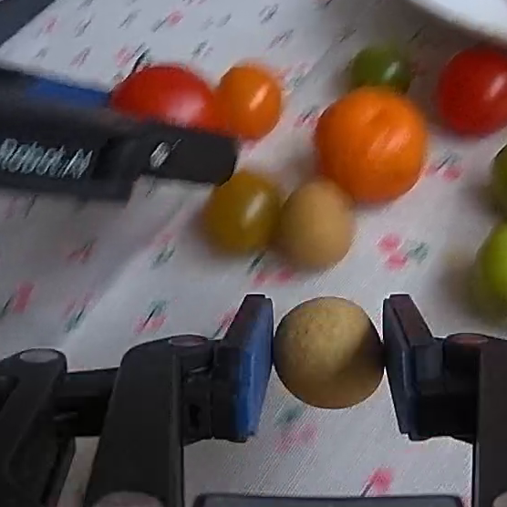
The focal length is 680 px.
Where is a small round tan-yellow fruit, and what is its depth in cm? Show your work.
Position in the image: (329, 346)
Opposite edges: (301, 303), (354, 404)
Size in pixels = √((354 - 301)² + (404 - 303)²) = 114 px
Real size ≈ 2.4 cm
Distance from the camera = focal length × real size / size in pixels = 680 × 2.4 / 114 = 14.3 cm
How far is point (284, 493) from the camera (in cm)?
17.2
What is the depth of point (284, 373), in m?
0.136
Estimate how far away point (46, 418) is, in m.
0.077
